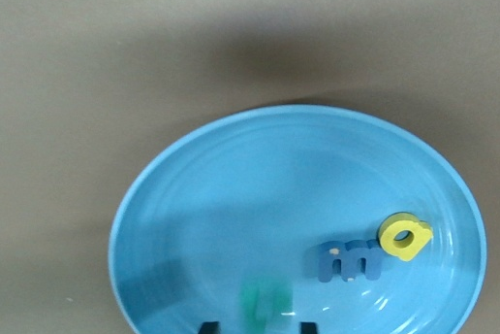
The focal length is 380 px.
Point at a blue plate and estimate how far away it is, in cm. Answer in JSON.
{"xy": [212, 208], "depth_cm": 20.0}
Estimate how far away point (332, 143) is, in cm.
18.0
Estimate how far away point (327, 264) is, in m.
0.209
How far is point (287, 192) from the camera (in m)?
0.196
